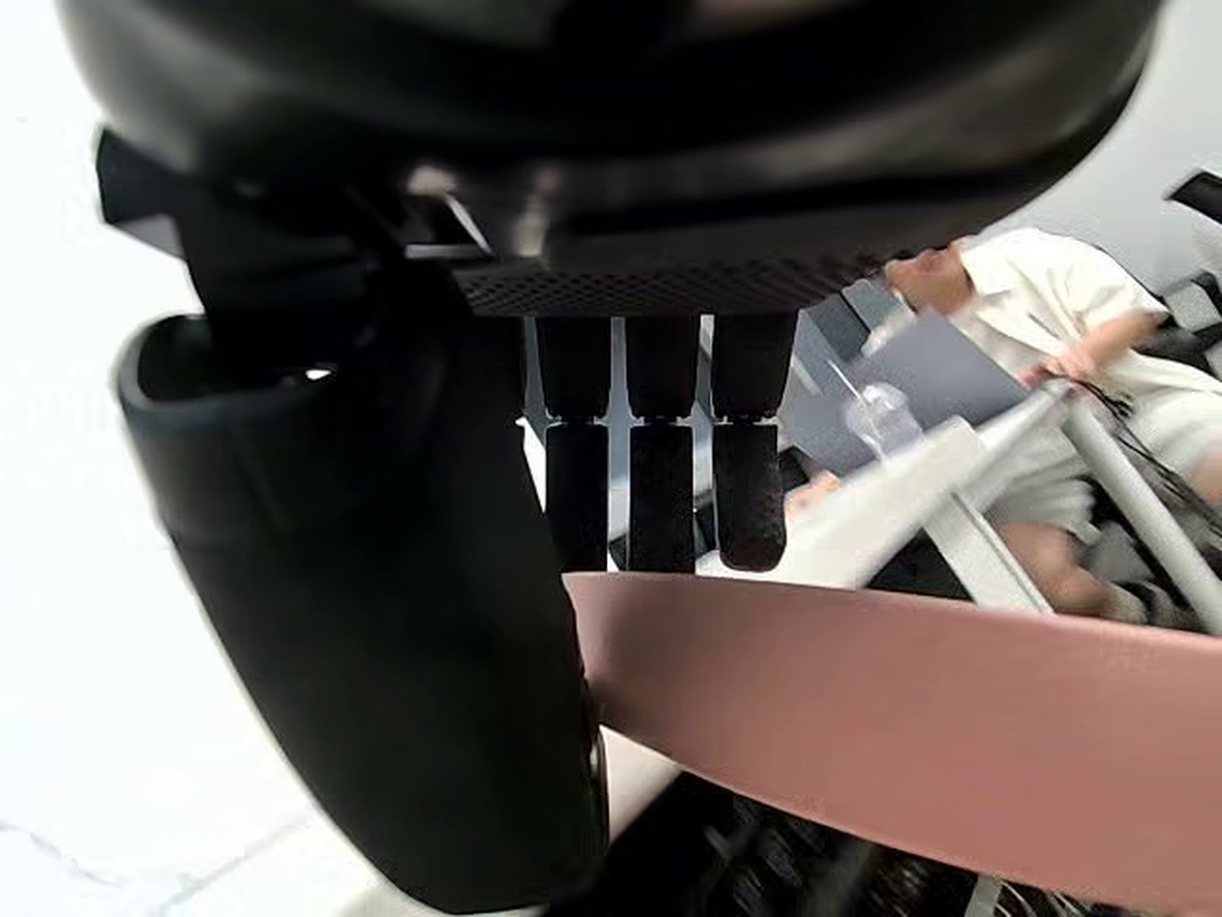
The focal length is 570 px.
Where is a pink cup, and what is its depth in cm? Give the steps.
Location: (917, 686)
Edges: (880, 841), (913, 597)
Span in the image = √((913 - 880)² + (841 - 597)²) = 246 px
Actual span ≈ 2.8 cm
Distance = focal length · actual span / span in the image = 570 · 2.8 / 246 = 6.5 cm
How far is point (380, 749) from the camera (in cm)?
6.1
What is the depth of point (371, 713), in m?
0.059
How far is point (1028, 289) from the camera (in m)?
1.259
